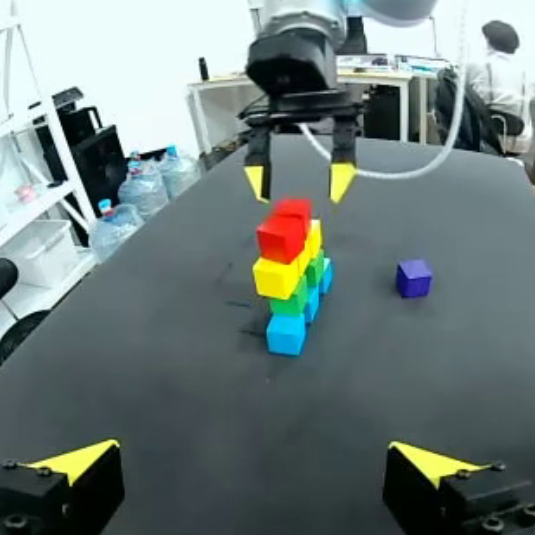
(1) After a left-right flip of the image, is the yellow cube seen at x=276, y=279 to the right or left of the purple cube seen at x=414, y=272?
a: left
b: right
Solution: b: right
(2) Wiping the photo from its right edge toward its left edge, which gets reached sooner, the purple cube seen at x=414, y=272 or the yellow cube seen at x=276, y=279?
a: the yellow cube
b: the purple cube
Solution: b: the purple cube
